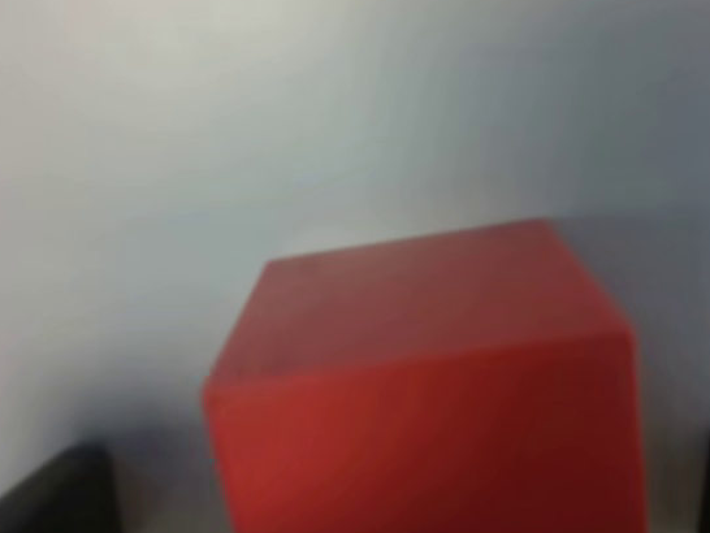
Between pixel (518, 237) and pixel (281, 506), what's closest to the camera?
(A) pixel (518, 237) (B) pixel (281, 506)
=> (B) pixel (281, 506)
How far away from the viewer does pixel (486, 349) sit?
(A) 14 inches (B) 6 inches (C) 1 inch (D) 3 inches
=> (D) 3 inches
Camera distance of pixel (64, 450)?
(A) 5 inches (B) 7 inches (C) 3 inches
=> (A) 5 inches
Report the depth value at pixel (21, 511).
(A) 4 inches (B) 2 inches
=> (A) 4 inches
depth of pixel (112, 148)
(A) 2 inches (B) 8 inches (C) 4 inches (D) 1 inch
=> (C) 4 inches
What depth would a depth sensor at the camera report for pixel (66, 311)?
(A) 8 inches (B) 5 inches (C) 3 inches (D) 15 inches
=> (B) 5 inches
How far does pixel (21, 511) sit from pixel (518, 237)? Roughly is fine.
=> 3 inches.
